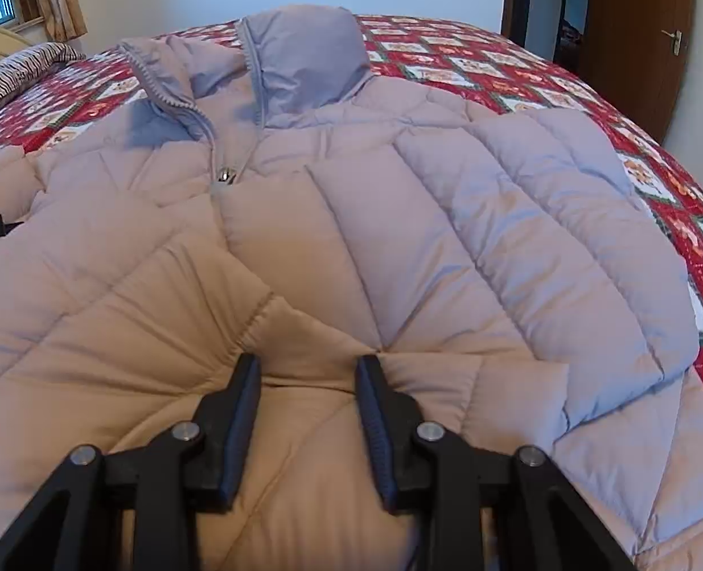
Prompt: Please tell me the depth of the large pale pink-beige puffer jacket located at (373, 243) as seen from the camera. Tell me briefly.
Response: Somewhere near 5.1 in.

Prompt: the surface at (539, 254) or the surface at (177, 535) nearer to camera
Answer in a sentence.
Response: Pretty sure it's the surface at (177, 535).

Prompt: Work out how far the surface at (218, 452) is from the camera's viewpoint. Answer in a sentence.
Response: It's about 2.6 in away.

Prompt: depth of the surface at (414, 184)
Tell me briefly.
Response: Roughly 5.9 in from the viewpoint.

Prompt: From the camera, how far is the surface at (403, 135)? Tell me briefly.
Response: Roughly 7.4 in.

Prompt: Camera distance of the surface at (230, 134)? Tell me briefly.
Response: About 8.3 in from the camera.

